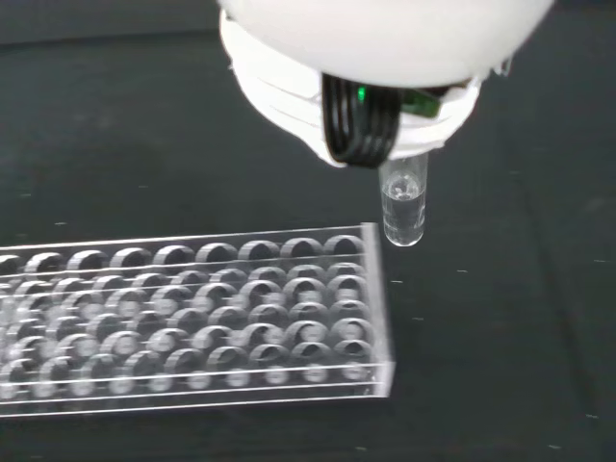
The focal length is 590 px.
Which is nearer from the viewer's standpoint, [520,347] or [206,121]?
[520,347]

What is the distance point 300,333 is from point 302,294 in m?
0.026

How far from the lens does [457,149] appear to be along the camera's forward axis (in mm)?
434

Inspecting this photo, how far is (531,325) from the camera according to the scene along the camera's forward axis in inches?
14.49

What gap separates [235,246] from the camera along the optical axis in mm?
397

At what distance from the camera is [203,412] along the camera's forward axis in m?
0.350

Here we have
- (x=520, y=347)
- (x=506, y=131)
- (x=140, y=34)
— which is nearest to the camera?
(x=520, y=347)

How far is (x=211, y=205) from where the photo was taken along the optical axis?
0.420 meters

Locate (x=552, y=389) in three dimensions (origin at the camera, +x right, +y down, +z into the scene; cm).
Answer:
(14.2, 9.3, 34.9)

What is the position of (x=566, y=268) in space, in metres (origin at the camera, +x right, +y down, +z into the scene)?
(0.166, 0.024, 0.386)

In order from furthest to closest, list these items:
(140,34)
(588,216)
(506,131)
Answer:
(140,34)
(506,131)
(588,216)

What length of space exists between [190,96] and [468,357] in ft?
0.943

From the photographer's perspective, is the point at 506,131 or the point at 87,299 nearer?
the point at 87,299

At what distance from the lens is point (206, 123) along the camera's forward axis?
0.455 metres

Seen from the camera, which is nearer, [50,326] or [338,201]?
[50,326]

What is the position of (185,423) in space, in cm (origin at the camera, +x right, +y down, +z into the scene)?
(-7.4, 11.3, 34.8)

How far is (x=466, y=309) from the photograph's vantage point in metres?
0.375

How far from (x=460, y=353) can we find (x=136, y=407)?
0.650 feet

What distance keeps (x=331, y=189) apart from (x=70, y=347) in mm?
201

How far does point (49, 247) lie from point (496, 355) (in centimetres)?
29.5

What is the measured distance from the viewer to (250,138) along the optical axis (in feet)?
1.466

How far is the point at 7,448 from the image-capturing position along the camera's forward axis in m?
0.346

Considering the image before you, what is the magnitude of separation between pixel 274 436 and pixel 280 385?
2.9cm
